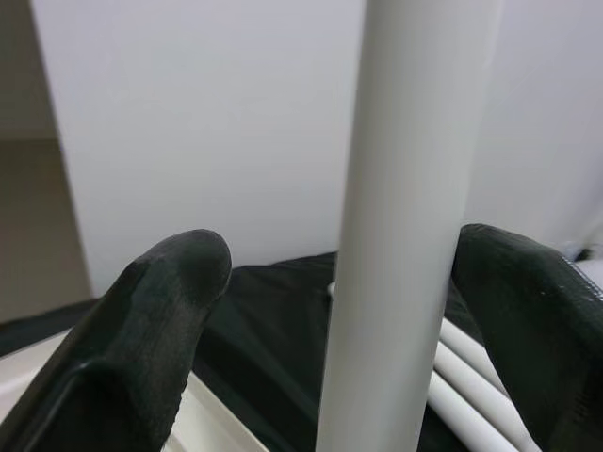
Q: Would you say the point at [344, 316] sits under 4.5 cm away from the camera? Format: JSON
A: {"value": false}
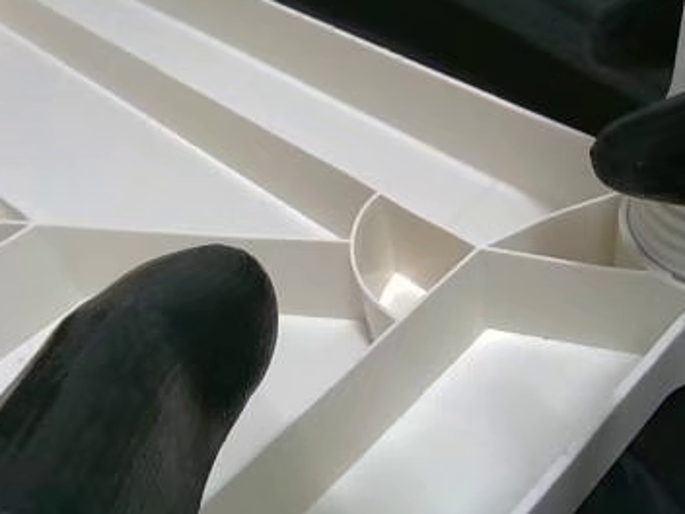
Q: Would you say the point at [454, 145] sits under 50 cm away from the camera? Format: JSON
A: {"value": true}
